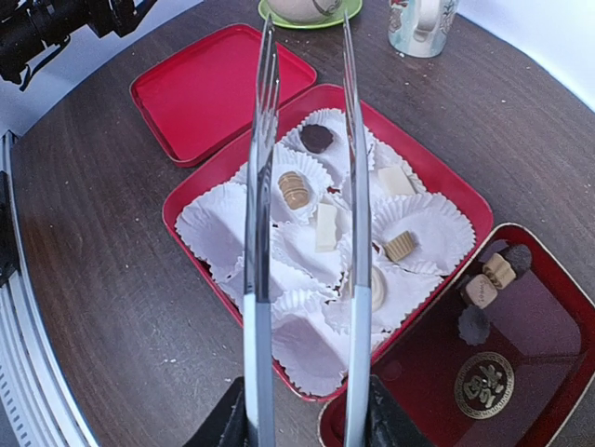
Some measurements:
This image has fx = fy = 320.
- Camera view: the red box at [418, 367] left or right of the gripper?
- Right.
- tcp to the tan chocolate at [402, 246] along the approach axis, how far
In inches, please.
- 5.7 inches.
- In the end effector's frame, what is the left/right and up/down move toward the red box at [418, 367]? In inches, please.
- Right 3.4 inches; down 3.9 inches.
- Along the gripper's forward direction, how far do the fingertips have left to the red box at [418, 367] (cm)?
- 8.8 centimetres.
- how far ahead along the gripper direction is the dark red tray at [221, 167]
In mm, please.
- 182 millimetres.
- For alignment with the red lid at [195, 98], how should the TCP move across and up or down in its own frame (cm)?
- Left 13.0 centimetres; up 8.4 centimetres.
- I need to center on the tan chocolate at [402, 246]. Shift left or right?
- Right.
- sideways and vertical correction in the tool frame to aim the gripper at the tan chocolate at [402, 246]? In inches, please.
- Right 2.9 inches; down 0.9 inches.
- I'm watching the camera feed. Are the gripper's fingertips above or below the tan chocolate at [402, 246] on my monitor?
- Below.
